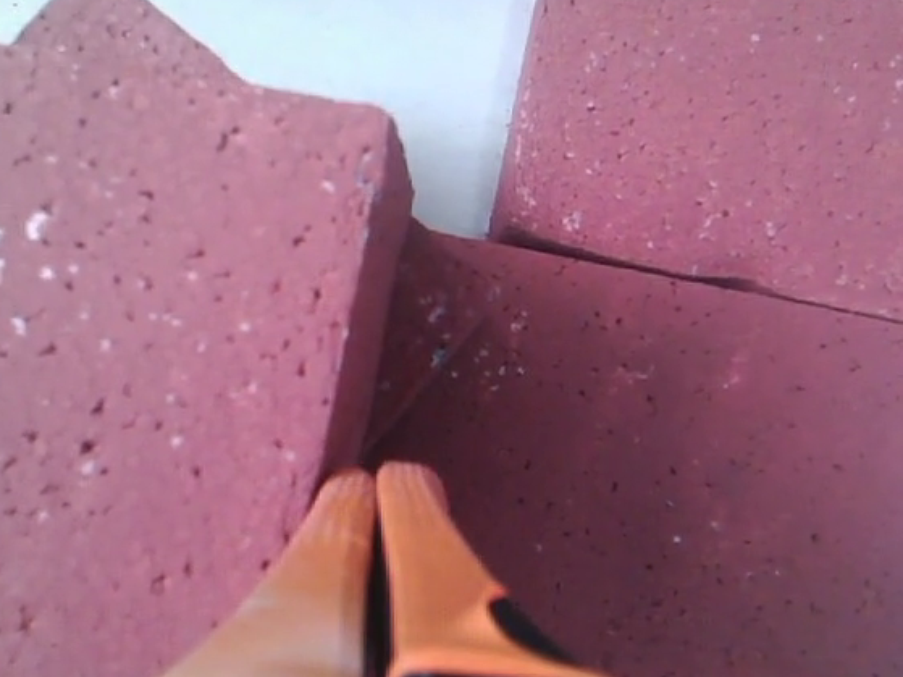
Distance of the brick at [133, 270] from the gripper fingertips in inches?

2 inches

